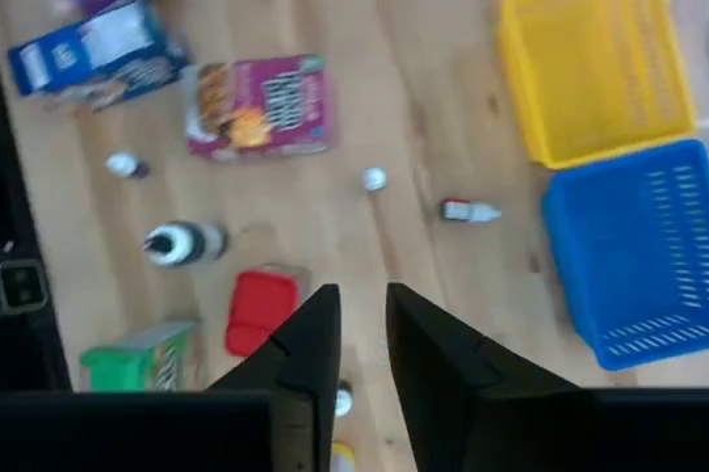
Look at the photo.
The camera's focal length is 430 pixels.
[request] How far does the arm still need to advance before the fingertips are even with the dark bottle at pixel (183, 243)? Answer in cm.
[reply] 18.6 centimetres
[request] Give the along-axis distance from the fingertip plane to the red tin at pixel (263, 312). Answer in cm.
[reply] 17.5 centimetres
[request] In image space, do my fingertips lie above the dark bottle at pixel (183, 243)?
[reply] no
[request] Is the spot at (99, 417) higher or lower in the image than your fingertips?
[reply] lower
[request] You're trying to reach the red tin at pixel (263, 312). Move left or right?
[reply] left
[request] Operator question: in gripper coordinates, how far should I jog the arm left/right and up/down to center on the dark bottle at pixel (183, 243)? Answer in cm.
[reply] 11.5 centimetres to the left, 5.5 centimetres down
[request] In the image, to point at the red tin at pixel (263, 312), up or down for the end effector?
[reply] down
